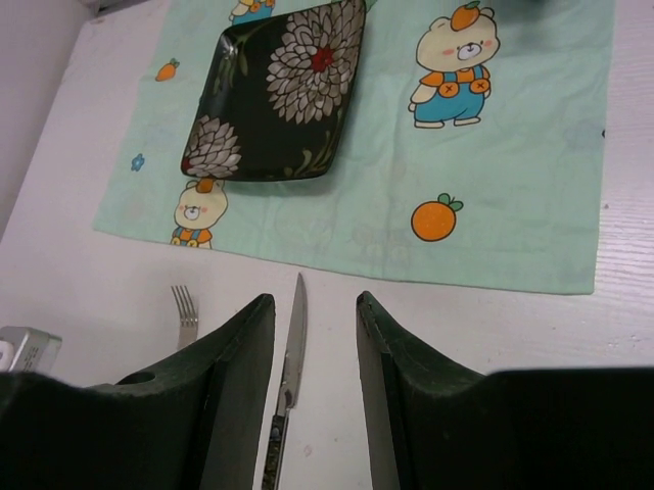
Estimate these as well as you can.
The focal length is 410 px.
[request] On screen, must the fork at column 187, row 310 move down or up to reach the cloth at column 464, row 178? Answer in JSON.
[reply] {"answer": "up"}
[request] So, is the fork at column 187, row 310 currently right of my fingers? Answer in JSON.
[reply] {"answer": false}
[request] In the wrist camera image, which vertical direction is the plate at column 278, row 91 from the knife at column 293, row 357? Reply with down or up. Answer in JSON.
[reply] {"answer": "up"}
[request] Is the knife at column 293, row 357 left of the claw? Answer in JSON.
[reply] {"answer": true}
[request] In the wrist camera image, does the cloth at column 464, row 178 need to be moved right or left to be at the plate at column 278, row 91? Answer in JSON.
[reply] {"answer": "left"}
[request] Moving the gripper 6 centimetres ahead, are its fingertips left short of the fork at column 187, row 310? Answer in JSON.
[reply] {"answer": true}
